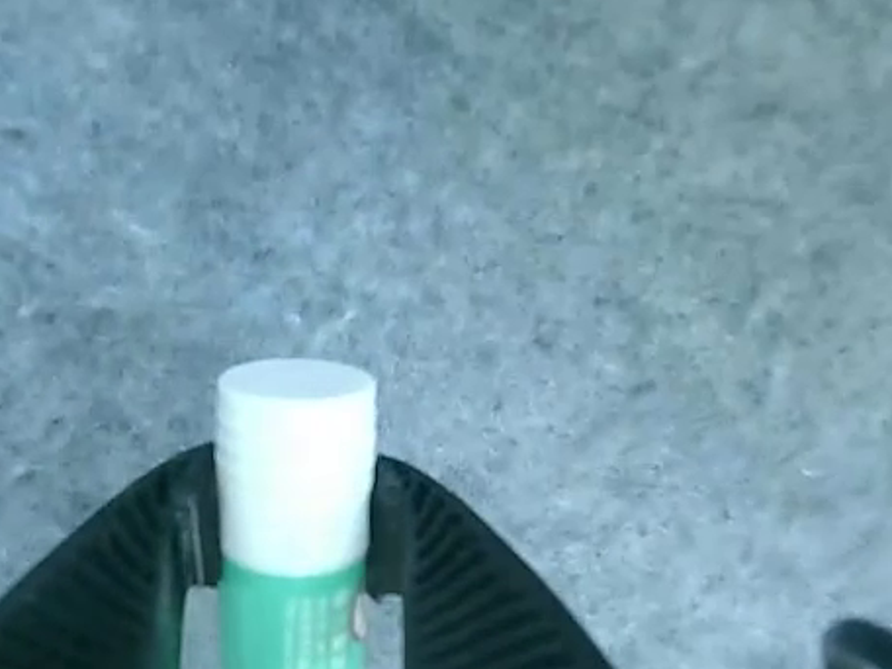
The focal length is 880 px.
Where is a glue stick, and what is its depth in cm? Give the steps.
Pixel: (296, 419)
Edges: (223, 570), (362, 570)
Span in the image = 362 − 223 = 139 px
Actual span ≈ 1.9 cm
Distance from the camera = focal length × actual span / span in the image = 880 × 1.9 / 139 = 12.0 cm
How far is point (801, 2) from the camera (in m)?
0.159
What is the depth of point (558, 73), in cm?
16.2
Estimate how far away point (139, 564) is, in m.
0.103
